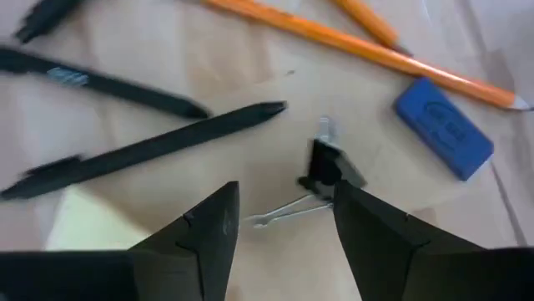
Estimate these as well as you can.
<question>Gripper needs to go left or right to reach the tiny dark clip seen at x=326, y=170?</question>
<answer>right</answer>
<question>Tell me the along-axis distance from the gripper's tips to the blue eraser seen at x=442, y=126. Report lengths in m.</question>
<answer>0.030 m</answer>
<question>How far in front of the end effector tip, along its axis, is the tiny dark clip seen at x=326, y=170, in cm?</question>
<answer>2.2 cm</answer>
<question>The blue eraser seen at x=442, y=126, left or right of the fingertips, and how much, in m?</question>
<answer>0.075 m right</answer>
